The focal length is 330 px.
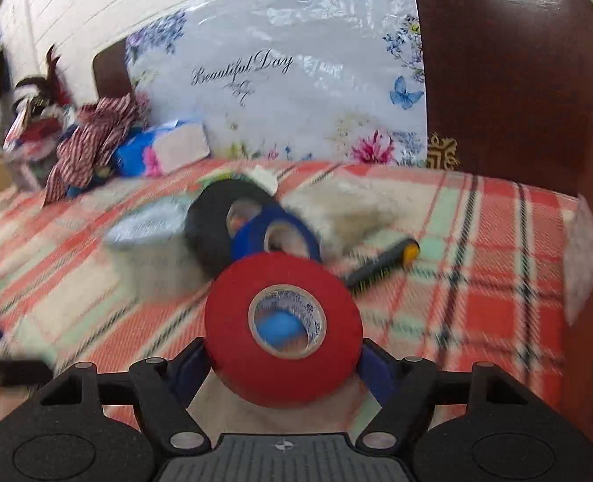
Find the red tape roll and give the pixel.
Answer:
(283, 331)

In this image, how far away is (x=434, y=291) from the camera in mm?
187

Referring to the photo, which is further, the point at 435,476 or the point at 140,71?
the point at 140,71

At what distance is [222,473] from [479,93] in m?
0.363

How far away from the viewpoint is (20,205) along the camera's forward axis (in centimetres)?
52.2

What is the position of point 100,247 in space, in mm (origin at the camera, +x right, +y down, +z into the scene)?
(-199, 4, 291)

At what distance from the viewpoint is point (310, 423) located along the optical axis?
12.8 centimetres

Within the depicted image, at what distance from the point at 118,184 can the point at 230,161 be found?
0.184 m

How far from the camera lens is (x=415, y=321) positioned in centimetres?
17.0

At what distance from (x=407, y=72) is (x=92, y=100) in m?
0.678

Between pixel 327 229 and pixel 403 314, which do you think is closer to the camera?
pixel 403 314

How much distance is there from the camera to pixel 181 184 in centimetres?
38.9

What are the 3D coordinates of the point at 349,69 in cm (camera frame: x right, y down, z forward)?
(6.0, -19.4, 33.1)

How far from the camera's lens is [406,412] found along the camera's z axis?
0.064m

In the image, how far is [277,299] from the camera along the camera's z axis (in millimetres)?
128

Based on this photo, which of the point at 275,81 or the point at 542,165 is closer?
the point at 542,165

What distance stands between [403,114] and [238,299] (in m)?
0.298

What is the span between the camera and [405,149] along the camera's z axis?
35.1 centimetres
